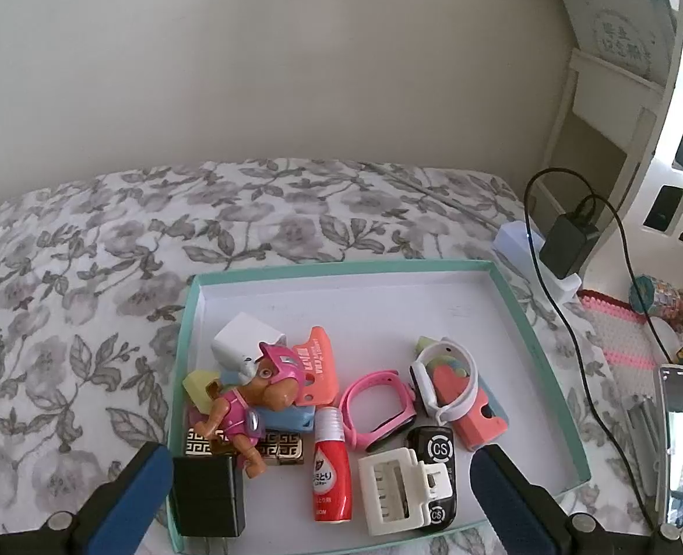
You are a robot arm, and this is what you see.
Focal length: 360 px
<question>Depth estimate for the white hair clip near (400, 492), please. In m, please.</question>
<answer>0.181 m</answer>
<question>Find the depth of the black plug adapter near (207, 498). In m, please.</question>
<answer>0.166 m</answer>
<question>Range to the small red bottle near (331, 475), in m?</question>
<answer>0.190 m</answer>
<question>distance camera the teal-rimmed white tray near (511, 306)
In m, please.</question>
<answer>0.317 m</answer>
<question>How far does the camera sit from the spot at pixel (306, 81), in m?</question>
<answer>0.503 m</answer>
